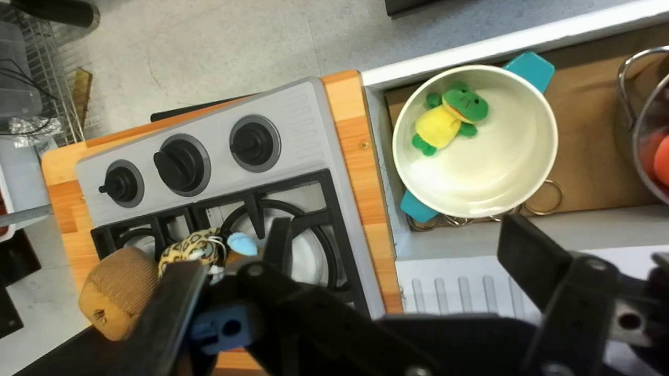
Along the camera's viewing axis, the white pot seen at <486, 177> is 36 centimeters out.
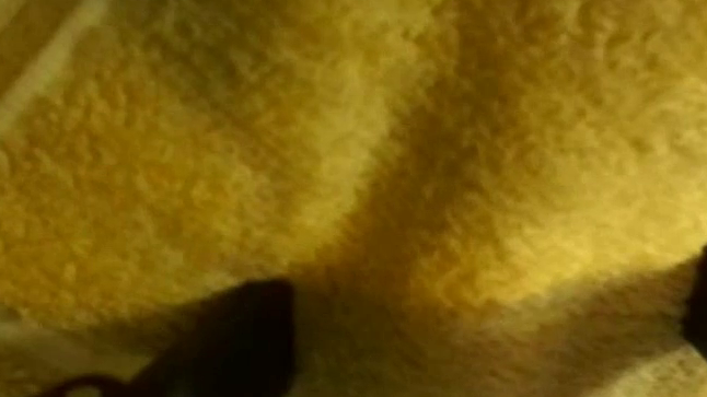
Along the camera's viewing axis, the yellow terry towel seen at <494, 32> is 12 centimeters out.
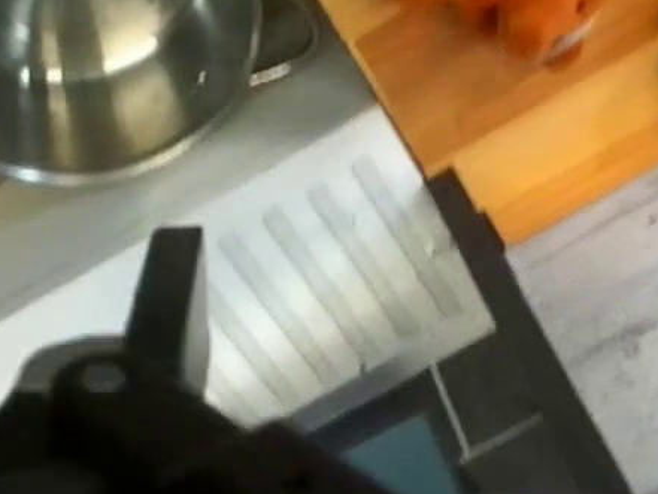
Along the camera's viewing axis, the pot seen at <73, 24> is 42 centimeters out.
